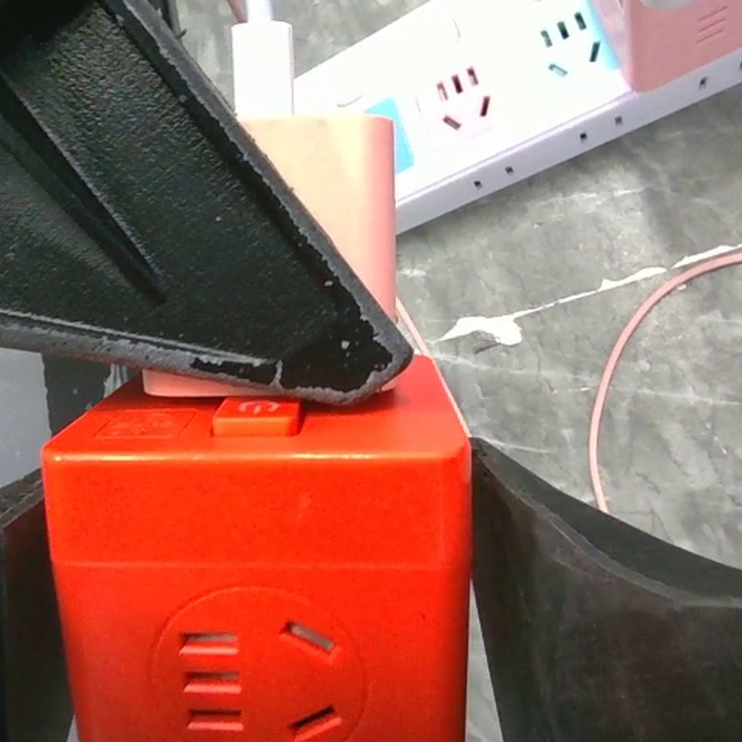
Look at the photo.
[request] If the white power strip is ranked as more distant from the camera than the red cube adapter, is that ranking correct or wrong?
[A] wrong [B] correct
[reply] [B]
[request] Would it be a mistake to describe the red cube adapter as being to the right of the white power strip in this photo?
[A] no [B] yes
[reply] [B]
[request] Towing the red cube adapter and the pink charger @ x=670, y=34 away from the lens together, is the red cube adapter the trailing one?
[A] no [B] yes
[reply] [B]
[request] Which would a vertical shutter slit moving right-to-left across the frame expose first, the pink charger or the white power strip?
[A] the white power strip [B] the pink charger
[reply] [B]
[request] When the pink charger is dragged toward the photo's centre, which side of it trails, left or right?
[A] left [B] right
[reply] [B]
